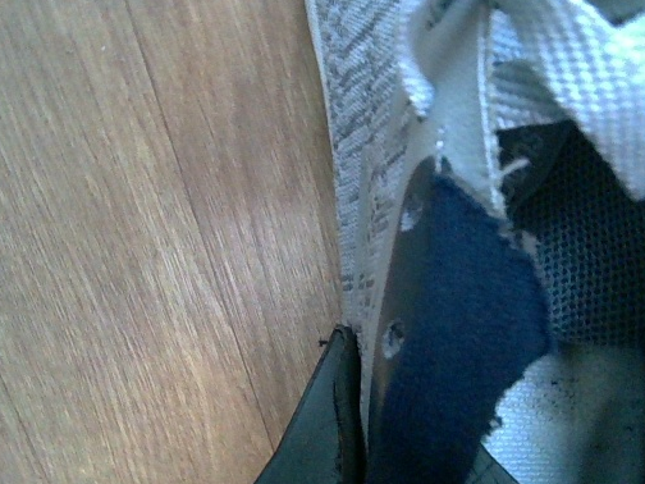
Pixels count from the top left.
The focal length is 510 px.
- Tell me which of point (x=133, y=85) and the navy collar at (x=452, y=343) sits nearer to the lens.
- The navy collar at (x=452, y=343).
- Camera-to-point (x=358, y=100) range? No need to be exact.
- About 98 mm.
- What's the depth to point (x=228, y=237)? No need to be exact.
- About 169 mm.
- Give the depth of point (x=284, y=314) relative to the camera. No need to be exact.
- About 174 mm.
